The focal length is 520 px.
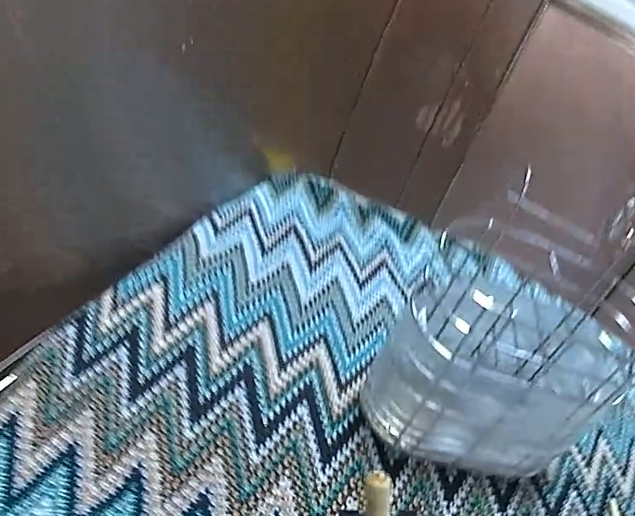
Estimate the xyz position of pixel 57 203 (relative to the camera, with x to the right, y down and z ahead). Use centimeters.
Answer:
(-16.2, -4.2, 29.6)

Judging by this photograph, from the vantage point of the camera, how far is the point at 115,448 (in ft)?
0.83

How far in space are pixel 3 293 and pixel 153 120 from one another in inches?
5.77

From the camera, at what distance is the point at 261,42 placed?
37.3cm

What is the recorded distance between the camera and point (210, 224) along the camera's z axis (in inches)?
16.67

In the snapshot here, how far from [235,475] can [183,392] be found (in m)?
0.06

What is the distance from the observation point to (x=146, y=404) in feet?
0.93

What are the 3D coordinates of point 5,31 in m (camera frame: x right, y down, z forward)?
(-0.149, -0.119, 0.200)

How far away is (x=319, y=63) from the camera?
456 millimetres

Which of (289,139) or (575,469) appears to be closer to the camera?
(575,469)

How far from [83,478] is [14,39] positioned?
0.743ft

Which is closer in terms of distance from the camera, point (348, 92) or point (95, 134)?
point (95, 134)

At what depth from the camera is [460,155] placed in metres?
1.10

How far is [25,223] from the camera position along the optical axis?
11.02 inches

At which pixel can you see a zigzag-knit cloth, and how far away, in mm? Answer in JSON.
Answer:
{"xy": [151, 370], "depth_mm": 302}

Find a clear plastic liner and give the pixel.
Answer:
(497,395)

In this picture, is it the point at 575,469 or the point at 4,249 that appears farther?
the point at 575,469

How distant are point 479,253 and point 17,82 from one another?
1.416 ft

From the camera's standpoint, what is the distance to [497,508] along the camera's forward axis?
283 millimetres
